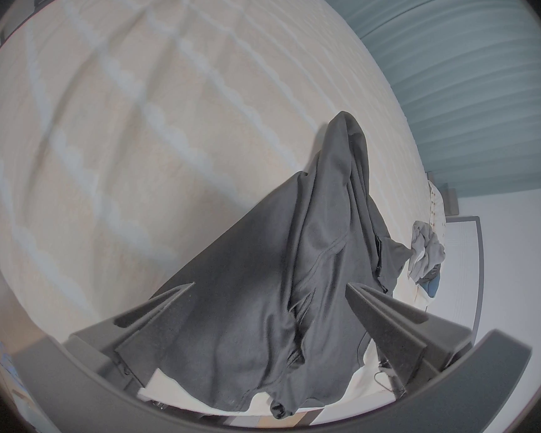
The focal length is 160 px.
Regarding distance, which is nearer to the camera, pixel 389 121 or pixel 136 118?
pixel 136 118

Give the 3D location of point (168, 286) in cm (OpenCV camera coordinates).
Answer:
(-7.6, 5.3, 10.4)

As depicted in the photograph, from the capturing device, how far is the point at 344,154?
18.6 cm

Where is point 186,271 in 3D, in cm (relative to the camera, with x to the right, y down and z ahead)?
(-6.4, 4.2, 11.2)

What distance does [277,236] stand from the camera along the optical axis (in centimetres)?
15.4

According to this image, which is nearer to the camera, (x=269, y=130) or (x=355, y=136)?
(x=269, y=130)

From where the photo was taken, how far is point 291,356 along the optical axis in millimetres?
156

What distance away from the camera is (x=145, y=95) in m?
0.091

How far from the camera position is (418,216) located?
0.567 metres

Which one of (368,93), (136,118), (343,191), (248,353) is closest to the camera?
(136,118)

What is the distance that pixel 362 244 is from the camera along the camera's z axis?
234mm

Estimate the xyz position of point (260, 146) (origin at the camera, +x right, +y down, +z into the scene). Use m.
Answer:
(-0.010, -0.070, 0.152)

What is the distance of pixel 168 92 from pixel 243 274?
0.569 ft

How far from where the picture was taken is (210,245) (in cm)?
12.4

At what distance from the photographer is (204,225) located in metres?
0.122

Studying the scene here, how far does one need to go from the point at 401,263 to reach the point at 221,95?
0.487 meters

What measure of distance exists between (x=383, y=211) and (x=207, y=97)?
1.225ft

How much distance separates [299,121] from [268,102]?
0.154 ft

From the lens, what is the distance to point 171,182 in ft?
0.359

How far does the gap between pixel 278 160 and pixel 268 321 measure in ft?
0.536

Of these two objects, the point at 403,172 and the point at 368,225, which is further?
the point at 403,172

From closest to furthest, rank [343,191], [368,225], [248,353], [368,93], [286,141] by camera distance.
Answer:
[248,353] → [286,141] → [343,191] → [368,225] → [368,93]

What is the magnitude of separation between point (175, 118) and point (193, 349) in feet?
0.634
